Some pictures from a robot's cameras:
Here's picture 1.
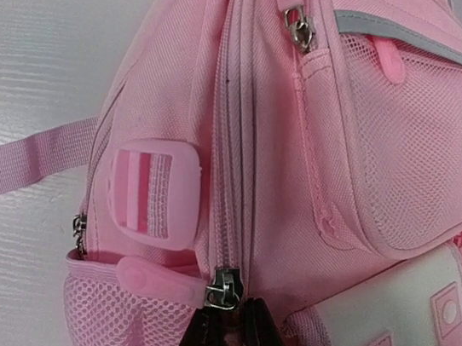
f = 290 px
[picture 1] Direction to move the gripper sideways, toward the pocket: left.
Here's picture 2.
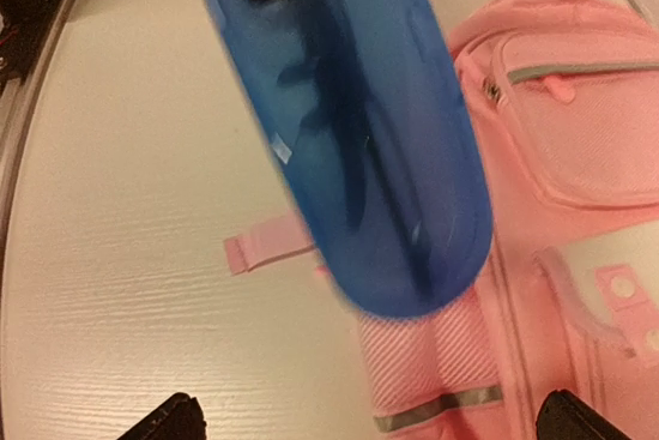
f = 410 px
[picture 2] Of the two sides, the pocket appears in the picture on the right.
